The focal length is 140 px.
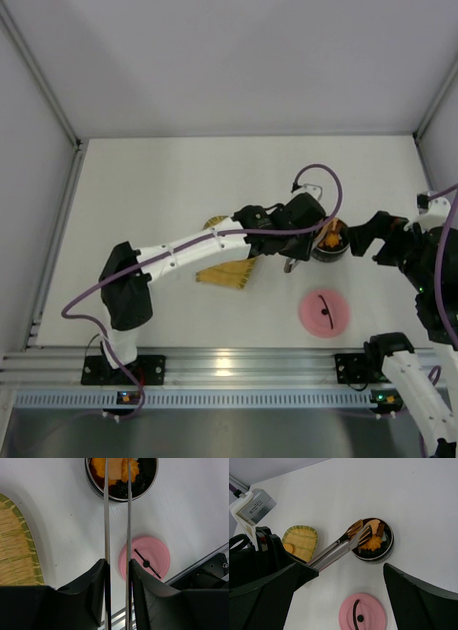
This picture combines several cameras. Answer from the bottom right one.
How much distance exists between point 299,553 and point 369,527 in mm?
299

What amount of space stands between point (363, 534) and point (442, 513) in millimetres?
230

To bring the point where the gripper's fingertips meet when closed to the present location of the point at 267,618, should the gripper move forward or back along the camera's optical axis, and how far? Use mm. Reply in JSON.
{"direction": "back", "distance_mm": 61}

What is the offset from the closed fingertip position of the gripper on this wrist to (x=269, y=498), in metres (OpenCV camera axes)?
(-0.089, -0.079, 0.026)

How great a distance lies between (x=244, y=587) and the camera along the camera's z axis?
0.268 ft

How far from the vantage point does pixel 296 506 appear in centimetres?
61.3

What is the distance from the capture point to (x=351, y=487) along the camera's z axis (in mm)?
522

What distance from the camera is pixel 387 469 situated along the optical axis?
1.583 ft

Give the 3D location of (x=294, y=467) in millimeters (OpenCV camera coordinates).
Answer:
(-251, -399, 710)

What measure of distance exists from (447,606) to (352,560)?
373 millimetres

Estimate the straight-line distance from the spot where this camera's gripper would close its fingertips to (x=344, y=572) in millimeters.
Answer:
286

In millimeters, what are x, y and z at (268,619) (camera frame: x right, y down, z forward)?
(-48, 48, 90)

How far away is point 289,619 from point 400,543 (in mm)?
424

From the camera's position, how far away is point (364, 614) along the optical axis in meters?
0.356

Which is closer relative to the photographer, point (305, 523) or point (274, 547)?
point (274, 547)

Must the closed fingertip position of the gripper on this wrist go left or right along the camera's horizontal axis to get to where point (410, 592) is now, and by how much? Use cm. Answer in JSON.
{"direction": "right", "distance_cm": 4.7}

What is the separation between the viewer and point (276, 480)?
2.452 ft

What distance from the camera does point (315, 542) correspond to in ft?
1.537

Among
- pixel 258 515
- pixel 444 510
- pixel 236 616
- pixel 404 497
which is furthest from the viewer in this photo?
pixel 404 497

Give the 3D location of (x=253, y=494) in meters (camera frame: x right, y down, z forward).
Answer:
(-0.107, -0.060, 0.165)

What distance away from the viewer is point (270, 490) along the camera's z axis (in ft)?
2.421

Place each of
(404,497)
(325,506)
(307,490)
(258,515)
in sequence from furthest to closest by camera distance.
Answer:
(307,490) → (325,506) → (404,497) → (258,515)

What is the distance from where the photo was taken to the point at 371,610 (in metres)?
0.351

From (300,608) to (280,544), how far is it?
0.333m

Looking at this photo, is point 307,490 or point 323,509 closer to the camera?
point 323,509

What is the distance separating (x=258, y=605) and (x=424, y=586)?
0.099 meters

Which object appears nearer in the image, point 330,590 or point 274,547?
point 274,547
